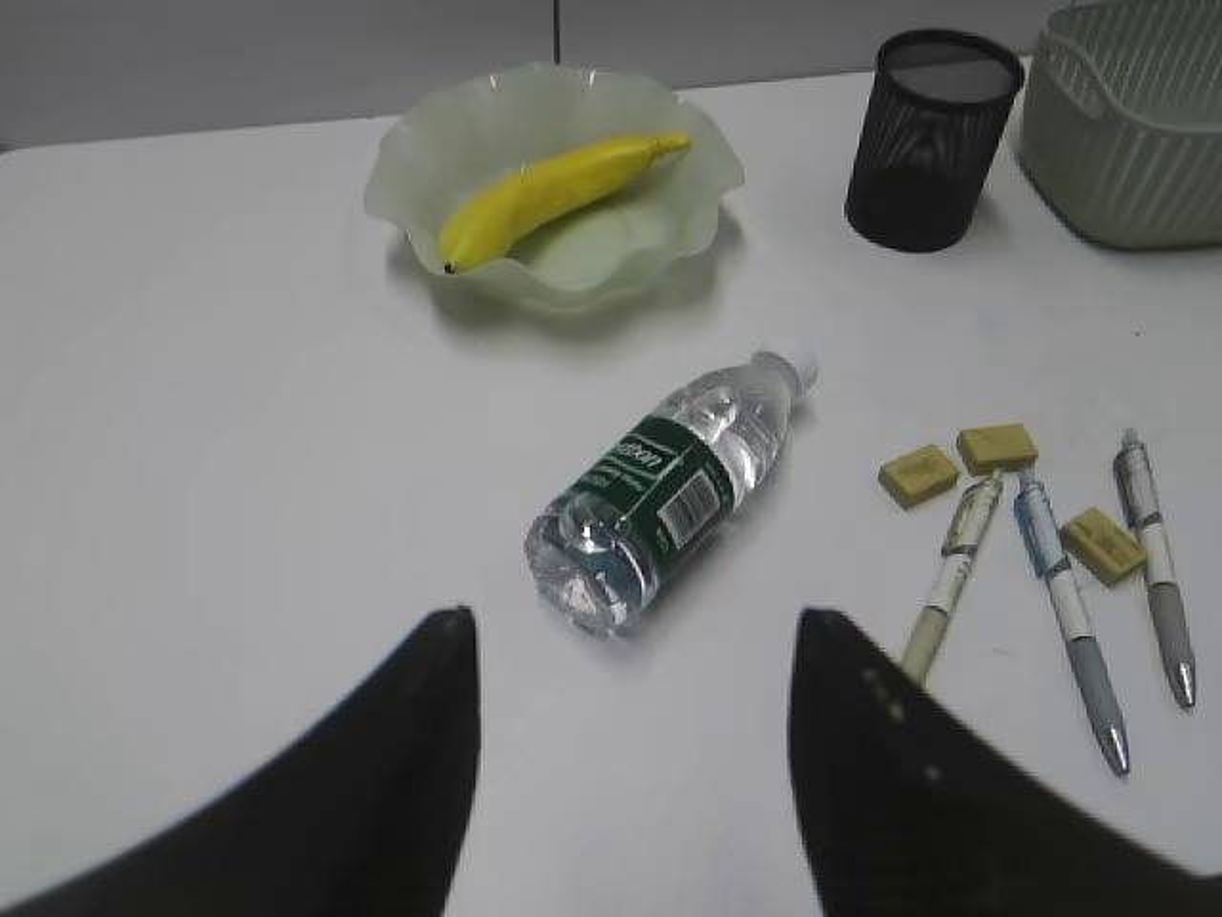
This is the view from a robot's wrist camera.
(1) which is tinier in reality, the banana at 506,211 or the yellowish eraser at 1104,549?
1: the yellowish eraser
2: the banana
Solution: 1
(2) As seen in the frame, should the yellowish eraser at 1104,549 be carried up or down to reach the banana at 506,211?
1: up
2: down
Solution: 1
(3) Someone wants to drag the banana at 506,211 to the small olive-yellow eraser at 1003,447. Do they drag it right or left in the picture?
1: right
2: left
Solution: 1
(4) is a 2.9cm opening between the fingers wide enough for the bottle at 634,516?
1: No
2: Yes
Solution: 1
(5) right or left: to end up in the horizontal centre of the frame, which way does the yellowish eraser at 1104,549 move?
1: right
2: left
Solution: 2
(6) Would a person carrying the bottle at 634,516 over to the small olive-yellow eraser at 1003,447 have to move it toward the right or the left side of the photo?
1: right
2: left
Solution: 1
